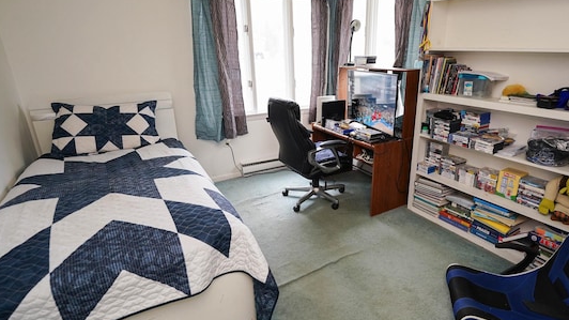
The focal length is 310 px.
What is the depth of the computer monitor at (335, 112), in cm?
338.1
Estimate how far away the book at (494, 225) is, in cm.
230.7
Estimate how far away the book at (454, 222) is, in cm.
261.7
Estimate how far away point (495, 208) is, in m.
2.346
